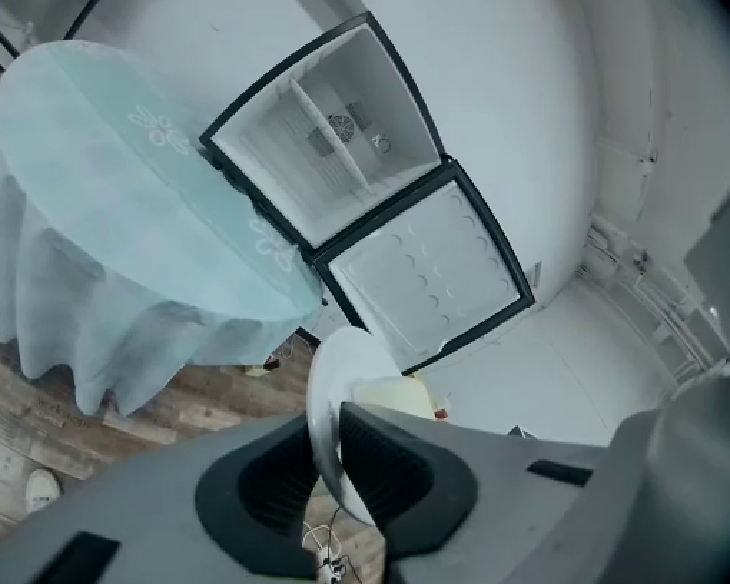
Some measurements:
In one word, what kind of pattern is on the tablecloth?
Floral
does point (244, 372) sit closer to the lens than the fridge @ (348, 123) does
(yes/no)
no
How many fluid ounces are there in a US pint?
16 US fluid ounces
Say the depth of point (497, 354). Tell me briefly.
I'd estimate 256.1 cm.
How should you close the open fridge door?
Make sure nothing is in the way, then push it gently until it seals.
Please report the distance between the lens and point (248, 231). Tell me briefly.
The camera is 37.6 cm from point (248, 231).
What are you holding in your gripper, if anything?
I'm holding a white plate between my gripper's fingers.
